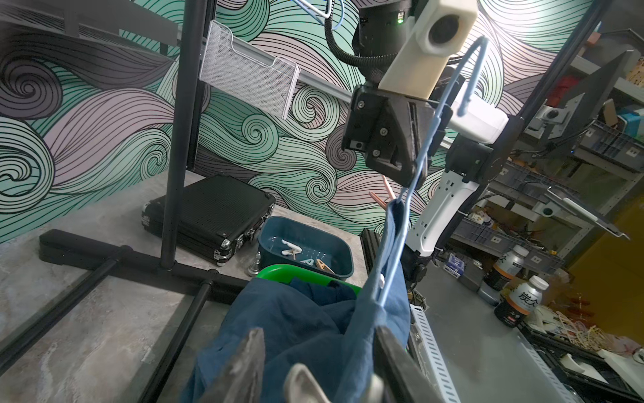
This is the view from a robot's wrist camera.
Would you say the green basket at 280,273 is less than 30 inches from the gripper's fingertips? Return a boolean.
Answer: true
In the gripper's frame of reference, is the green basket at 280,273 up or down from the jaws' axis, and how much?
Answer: down 8.2 inches
